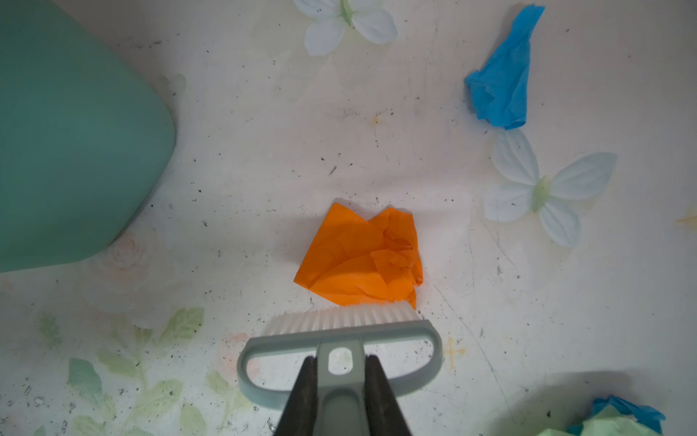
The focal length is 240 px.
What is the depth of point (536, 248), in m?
0.217
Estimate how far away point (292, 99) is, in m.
0.235
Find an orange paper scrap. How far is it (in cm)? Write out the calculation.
Position in the image: (361, 262)
Edges: (307, 252), (420, 260)
Apparent size = √((420 - 307)² + (260 - 252)²) = 113 px
Real size ≈ 10.2 cm
Depth = focal length · real size / apparent size = 240 · 10.2 / 113 = 21.7 cm
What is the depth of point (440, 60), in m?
0.226
